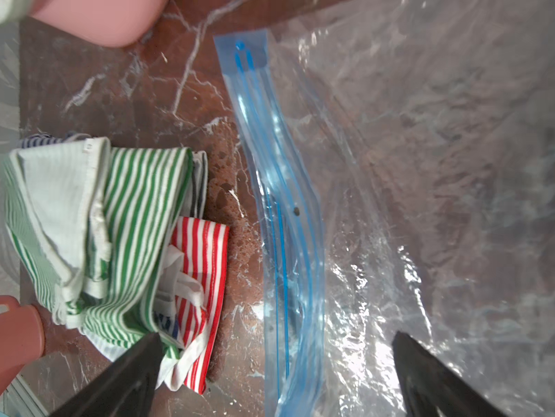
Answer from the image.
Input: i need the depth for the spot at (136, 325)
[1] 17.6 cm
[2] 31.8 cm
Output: 1
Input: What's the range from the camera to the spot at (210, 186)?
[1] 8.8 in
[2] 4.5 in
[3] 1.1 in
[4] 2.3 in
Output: 1
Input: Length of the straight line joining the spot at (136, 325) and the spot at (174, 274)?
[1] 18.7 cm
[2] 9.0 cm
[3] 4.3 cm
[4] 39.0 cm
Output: 3
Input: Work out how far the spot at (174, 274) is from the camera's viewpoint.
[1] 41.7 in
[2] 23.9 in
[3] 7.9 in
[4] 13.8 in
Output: 3
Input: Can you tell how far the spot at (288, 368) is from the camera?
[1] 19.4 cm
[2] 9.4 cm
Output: 1
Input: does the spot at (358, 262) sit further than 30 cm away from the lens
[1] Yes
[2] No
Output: 2
